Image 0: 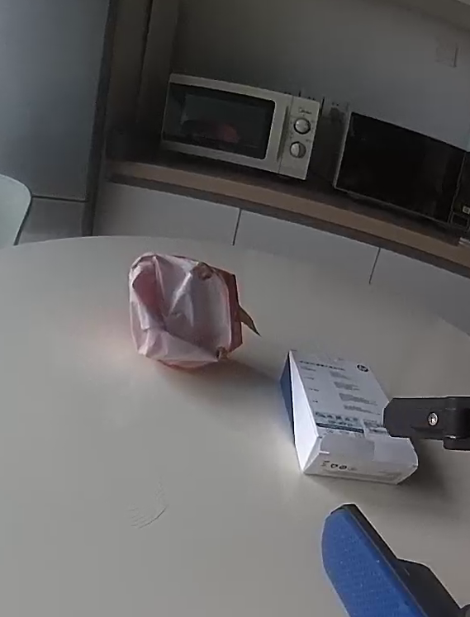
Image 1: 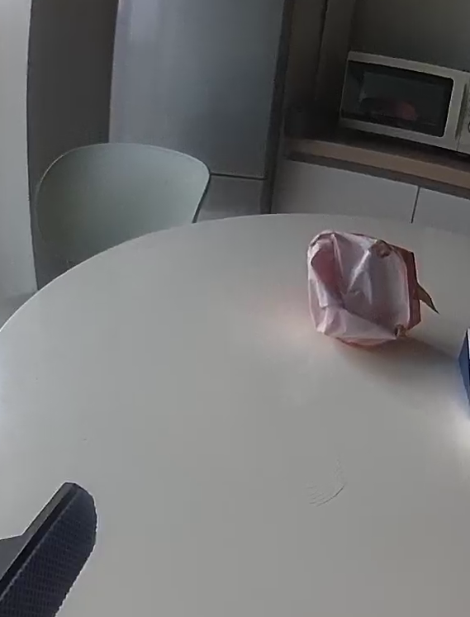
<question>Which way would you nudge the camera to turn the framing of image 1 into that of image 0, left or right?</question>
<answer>right</answer>
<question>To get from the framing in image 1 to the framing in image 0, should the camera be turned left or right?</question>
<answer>right</answer>
